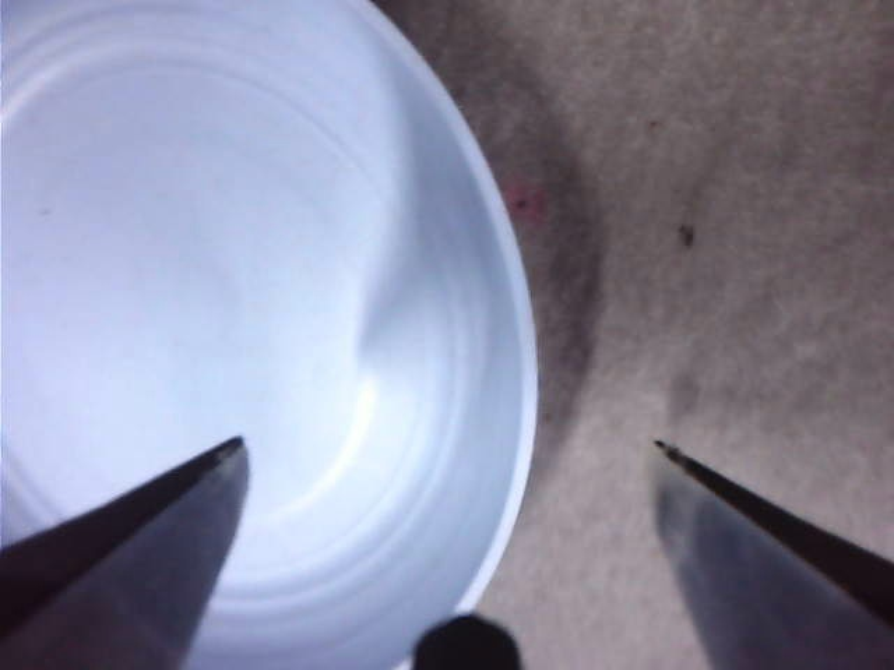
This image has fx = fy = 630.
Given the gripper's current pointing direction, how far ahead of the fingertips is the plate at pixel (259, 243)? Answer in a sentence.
The remaining forward travel before the fingers are even with the plate at pixel (259, 243) is 5 cm.

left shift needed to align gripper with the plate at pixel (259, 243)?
Yes

